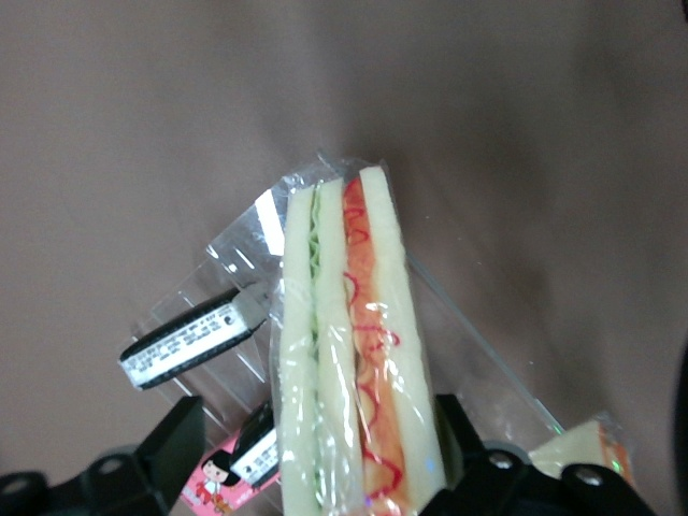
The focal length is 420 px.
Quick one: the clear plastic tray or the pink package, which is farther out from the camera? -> The clear plastic tray.
